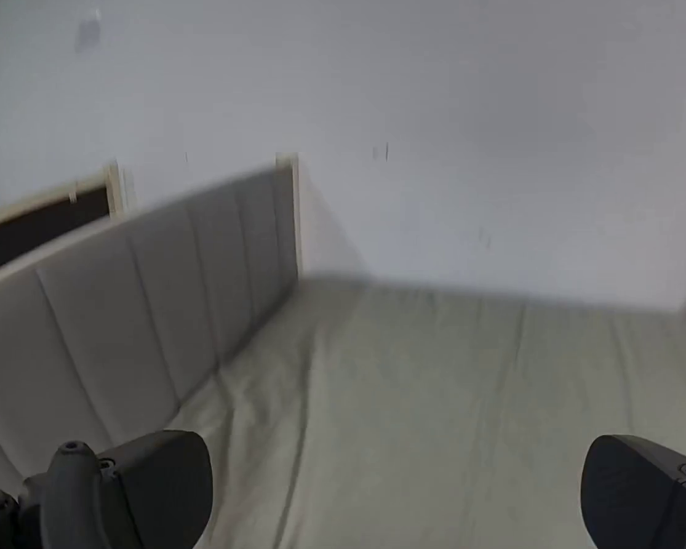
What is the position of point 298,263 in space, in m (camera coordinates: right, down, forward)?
(-0.150, -0.036, 1.179)

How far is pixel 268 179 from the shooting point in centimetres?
90.6

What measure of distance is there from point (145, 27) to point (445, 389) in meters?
1.610

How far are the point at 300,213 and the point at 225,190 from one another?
1.393ft

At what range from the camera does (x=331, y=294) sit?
1.069 metres

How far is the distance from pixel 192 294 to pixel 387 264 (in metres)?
0.651

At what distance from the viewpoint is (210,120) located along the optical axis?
1106 millimetres

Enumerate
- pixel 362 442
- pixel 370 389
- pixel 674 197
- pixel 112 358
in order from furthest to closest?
pixel 674 197 → pixel 370 389 → pixel 362 442 → pixel 112 358

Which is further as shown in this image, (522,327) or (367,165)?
(367,165)

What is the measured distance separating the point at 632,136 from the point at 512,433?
2.960ft

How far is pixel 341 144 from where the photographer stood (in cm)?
101.8

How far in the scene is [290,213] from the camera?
1044mm

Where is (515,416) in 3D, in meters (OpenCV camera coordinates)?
(0.322, 0.276, 0.576)

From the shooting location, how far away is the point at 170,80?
108.8 cm

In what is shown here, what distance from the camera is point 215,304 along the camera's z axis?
28.40 inches

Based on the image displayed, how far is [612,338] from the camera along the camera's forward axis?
0.774m

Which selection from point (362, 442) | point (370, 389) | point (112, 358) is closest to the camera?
point (112, 358)

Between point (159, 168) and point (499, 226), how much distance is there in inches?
49.69

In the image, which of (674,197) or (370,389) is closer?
(370,389)

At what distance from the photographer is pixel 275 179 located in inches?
37.12

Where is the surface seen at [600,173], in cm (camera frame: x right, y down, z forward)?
(74.0, -30.1, 80.3)

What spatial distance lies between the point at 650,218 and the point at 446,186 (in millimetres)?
676

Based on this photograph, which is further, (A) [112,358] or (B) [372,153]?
(B) [372,153]
